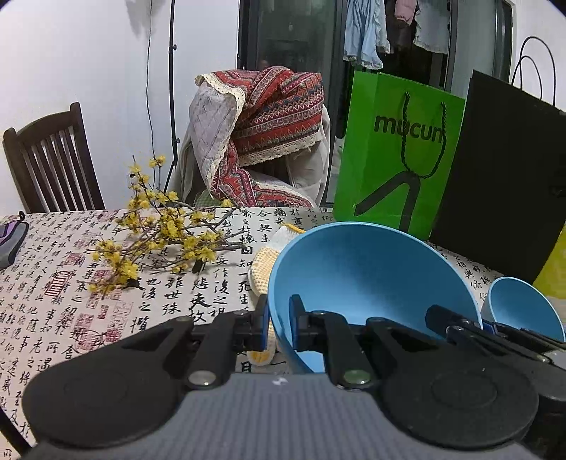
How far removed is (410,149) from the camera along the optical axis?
1.148 feet

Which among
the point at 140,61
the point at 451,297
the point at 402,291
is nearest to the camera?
the point at 451,297

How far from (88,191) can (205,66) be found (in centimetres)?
102.9

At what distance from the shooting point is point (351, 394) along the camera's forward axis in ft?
0.168

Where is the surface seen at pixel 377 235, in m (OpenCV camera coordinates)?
(0.082, 0.000, 0.214)

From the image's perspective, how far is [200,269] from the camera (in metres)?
0.366

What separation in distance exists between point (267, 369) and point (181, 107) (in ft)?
5.167

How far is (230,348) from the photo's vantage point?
0.244 ft

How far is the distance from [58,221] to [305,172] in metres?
0.894

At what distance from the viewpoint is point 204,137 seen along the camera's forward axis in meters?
0.759

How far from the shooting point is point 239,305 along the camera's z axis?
0.318 metres

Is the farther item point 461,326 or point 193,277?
point 193,277

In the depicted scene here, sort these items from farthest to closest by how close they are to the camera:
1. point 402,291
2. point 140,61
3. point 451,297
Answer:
point 140,61 > point 402,291 > point 451,297

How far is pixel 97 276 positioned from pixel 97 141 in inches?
40.52

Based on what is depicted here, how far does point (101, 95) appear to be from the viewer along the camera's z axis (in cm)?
93.4

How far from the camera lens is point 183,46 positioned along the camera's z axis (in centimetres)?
118.2

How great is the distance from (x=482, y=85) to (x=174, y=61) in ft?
5.009

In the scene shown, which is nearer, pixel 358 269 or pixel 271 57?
pixel 358 269

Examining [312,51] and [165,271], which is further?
[312,51]

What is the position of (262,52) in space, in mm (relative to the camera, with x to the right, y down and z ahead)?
(-121, -1234, 1477)

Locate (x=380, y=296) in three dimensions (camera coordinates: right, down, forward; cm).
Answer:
(8.8, 5.3, 21.6)

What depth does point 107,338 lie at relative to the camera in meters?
0.249

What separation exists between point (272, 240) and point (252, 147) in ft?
1.957
